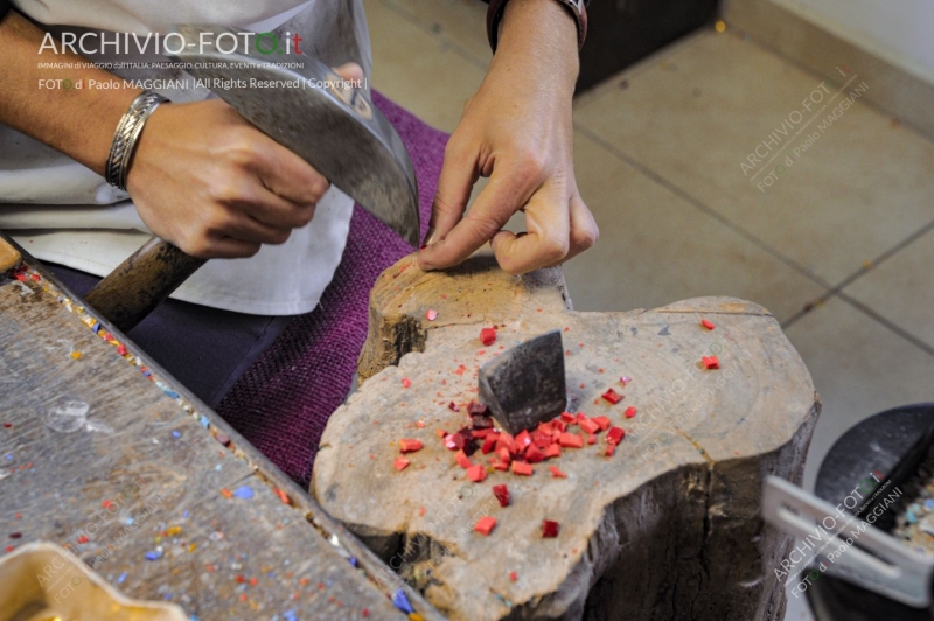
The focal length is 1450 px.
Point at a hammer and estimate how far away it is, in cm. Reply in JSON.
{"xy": [295, 127], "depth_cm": 96.0}
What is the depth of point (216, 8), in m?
1.086
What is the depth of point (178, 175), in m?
1.022
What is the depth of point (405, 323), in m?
1.063
